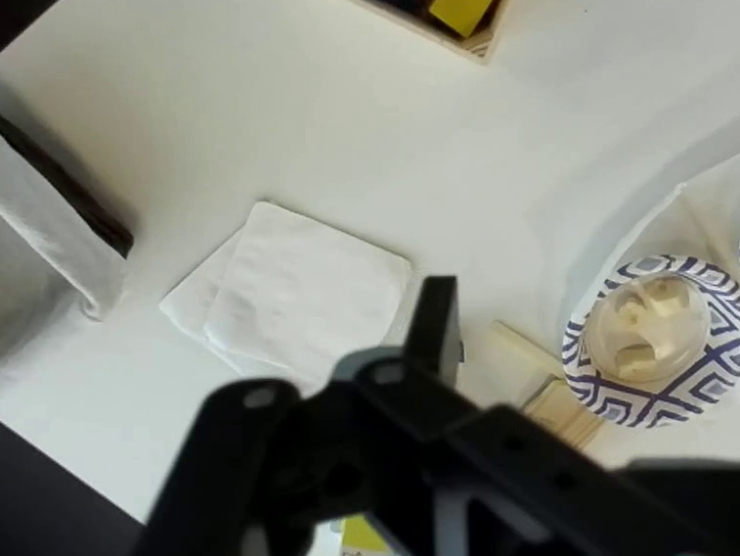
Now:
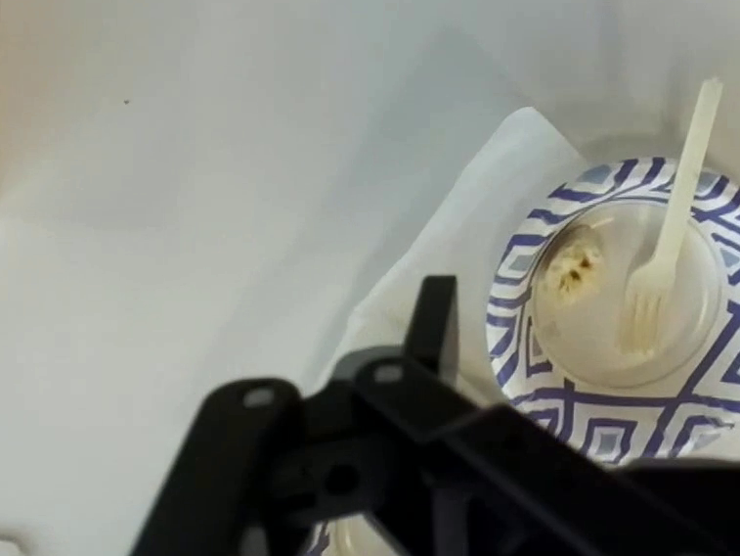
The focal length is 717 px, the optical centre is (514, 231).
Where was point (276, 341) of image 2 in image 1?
[606, 187]
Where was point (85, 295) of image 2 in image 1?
[513, 123]
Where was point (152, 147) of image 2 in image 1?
[589, 44]
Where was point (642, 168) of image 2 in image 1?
out of view
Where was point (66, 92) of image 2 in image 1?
out of view
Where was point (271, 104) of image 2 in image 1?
[666, 38]
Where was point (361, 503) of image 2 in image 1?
on the gripper
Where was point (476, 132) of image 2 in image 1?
out of view
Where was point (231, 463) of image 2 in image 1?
on the gripper
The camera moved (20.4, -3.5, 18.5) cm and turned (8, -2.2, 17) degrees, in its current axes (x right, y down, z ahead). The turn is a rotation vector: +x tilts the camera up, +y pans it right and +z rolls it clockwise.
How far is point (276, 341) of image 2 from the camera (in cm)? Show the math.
Match in image 1: (606, 187)
Lens distortion: small
Corrected for the turn = (606, 187) rotated by (-8, 2.2, -17) degrees = (631, 257)
Shift in x = 631 − 276 = 355 px
Pixels from centre = 631 − 514 = 117 px
Depth = (focal length × move right − pixels from centre × move ahead) ÷ shift = (717 × 20.4 − 117 × 18.5) ÷ 355 = (14626.8 − 2164.5) ÷ 355 = 12462.3 ÷ 355 = 35.1 cm
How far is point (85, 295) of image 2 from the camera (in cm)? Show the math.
Match in image 1: (513, 123)
Lens distortion: small
Corrected for the turn = (513, 123) rotated by (-8, 2.2, -17) degrees = (524, 223)
Shift in x = 524 − 85 = 439 px
Pixels from centre = 524 − 514 = 10 px
Depth = (focal length × move right − pixels from centre × move ahead) ÷ shift = (717 × 20.4 − 10 × 18.5) ÷ 439 = (14626.8 − 185) ÷ 439 = 14441.8 ÷ 439 = 32.9 cm
